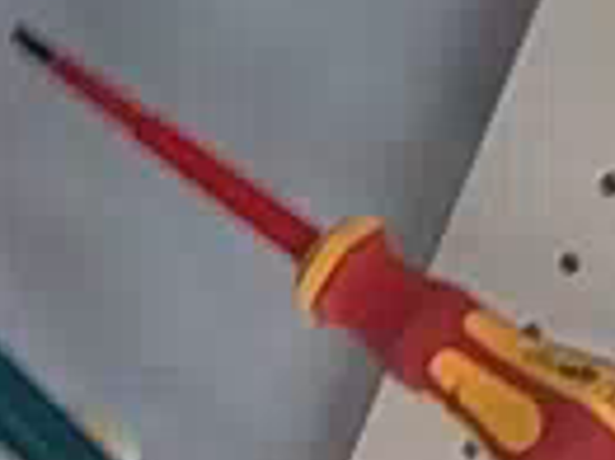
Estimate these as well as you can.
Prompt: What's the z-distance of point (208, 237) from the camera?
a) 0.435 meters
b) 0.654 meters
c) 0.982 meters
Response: a)

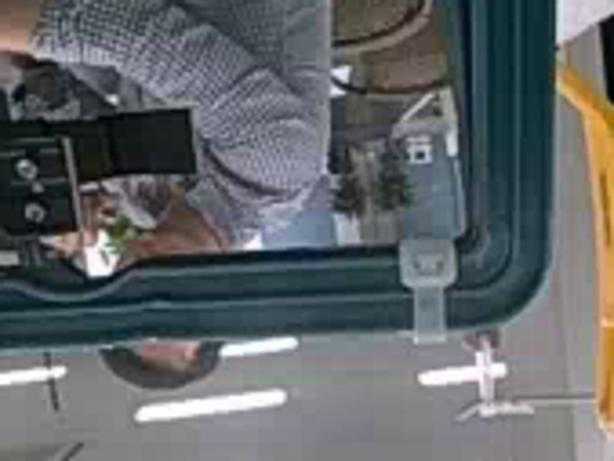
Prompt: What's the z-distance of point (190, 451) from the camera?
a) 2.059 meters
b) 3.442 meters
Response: b)

